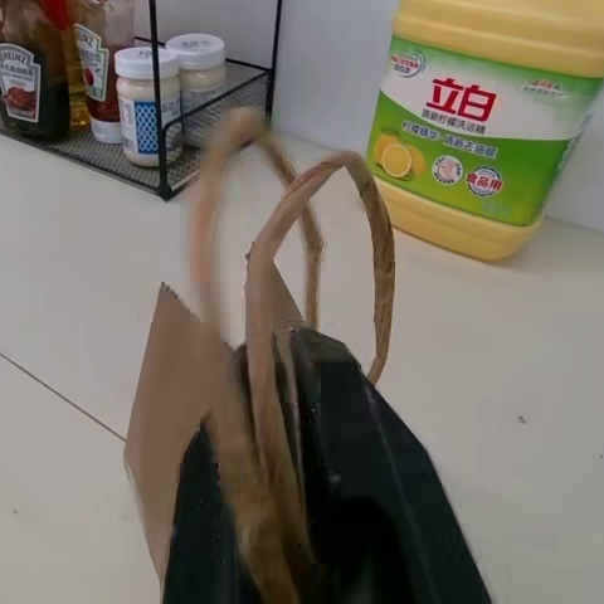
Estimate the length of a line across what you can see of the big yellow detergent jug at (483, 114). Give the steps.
Real size ≈ 13.3 cm
Endpoints: (380, 93), (580, 134)
Apparent size = √((580 − 380)² + (134 − 93)²) = 204 px
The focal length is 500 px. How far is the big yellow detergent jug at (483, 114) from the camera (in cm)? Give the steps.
Depth = focal length × real size ÷ apparent size = 500 × 13.3 ÷ 204 = 32.6 cm
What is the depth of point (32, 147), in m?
0.503
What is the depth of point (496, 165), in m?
0.339
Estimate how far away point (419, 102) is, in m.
0.351
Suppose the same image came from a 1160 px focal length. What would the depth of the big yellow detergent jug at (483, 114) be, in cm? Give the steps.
Depth = focal length × real size ÷ apparent size = 1160 × 13.3 ÷ 204 = 75.6 cm
